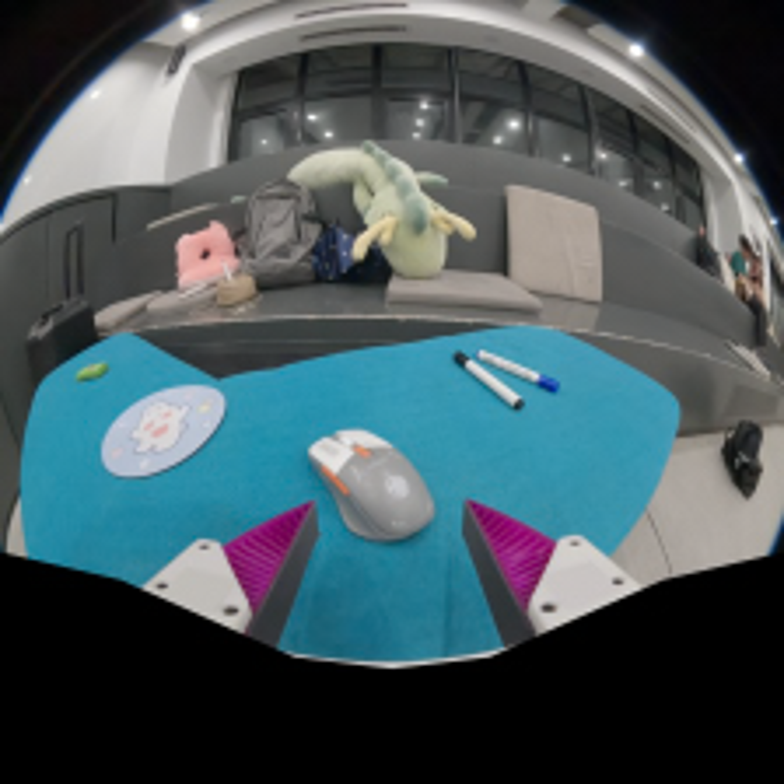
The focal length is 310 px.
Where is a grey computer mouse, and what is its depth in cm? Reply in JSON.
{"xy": [369, 481], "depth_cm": 21.6}
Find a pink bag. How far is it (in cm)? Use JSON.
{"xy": [208, 257], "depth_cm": 109.7}
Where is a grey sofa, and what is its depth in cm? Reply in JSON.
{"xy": [526, 246], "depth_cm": 106.0}
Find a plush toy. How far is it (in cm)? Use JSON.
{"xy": [379, 204], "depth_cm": 86.5}
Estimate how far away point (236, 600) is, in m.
0.07
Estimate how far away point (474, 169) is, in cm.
138.0
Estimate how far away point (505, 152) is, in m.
1.30
